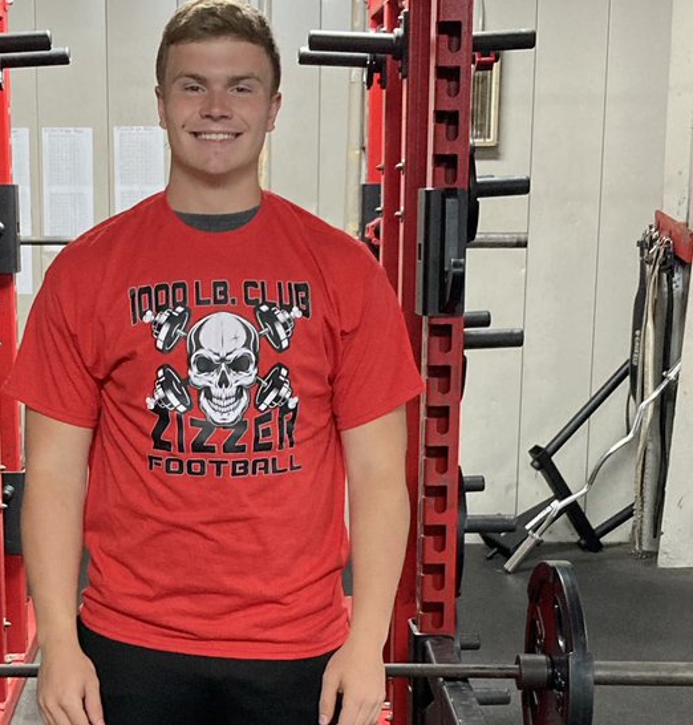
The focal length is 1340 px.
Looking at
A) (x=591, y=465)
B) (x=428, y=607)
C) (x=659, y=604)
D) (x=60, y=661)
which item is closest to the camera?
(x=60, y=661)

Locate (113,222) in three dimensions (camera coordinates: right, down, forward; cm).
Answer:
(-23, -14, 134)

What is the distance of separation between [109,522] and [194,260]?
269mm

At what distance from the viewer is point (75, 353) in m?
1.29

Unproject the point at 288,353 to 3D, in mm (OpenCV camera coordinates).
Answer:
(-56, -8, 1285)

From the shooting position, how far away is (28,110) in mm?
4158

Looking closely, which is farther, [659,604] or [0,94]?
[659,604]

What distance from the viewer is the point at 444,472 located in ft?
6.52

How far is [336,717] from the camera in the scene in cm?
131

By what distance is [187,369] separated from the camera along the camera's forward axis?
127 centimetres

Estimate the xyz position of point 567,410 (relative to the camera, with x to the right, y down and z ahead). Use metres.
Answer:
(0.71, 0.16, 4.43)

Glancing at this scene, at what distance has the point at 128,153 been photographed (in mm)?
4201

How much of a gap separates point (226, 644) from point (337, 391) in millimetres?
271

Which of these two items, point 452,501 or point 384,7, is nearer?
point 452,501

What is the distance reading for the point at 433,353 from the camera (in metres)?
1.96

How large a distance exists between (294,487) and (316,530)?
0.18 ft

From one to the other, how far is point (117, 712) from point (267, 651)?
0.55 ft

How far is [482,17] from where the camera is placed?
14.0 ft

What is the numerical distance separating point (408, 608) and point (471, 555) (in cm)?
218

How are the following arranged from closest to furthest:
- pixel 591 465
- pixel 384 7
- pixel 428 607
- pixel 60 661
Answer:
1. pixel 60 661
2. pixel 428 607
3. pixel 384 7
4. pixel 591 465

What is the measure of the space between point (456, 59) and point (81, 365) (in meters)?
0.81

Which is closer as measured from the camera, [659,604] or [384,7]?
[384,7]

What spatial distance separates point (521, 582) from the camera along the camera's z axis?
13.1 ft
